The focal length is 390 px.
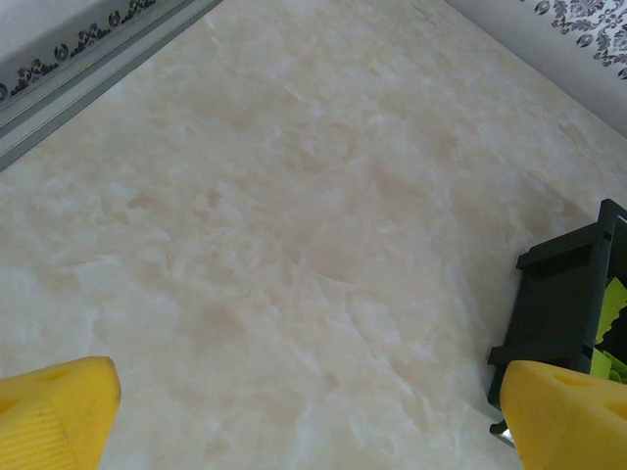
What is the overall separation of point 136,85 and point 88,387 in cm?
26.2

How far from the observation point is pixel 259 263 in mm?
264

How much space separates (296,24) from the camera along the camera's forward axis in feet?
1.168

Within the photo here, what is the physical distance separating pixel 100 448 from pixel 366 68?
0.362m

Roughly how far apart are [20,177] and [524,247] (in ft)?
1.284

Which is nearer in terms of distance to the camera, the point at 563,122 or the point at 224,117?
the point at 224,117

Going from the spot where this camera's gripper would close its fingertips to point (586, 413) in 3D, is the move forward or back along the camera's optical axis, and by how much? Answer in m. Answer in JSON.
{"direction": "back", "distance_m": 0.027}

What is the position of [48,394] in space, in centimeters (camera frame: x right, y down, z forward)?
(-4.8, 2.9, 7.1)

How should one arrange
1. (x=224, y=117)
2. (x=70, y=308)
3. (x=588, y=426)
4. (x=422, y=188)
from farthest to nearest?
(x=422, y=188), (x=224, y=117), (x=70, y=308), (x=588, y=426)

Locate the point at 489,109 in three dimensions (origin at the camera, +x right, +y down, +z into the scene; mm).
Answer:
(189, -134, 397)

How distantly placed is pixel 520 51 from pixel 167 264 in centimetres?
47.2

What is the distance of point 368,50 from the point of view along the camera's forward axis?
373 mm

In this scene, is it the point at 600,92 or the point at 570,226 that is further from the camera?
the point at 600,92

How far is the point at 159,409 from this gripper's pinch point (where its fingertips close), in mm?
161

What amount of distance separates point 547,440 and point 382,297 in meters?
0.205

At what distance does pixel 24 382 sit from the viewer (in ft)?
0.249

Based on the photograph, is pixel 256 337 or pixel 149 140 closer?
pixel 256 337

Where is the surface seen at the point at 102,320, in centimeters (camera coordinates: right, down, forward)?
(-11.9, 4.8, 22.3)

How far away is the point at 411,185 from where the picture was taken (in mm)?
329

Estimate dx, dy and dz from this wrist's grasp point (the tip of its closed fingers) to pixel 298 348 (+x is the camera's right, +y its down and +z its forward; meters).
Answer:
(-0.006, 0.037, 0.158)

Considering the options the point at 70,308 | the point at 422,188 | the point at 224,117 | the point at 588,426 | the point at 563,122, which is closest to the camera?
the point at 588,426

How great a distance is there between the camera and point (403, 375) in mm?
267

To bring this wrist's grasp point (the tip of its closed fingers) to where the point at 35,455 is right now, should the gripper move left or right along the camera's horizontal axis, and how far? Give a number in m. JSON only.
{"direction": "left", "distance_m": 0.049}

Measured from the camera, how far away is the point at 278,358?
246 millimetres

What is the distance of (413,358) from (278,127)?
20.3 centimetres

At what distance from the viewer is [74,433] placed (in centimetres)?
7.8

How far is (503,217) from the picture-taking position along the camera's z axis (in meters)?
0.348
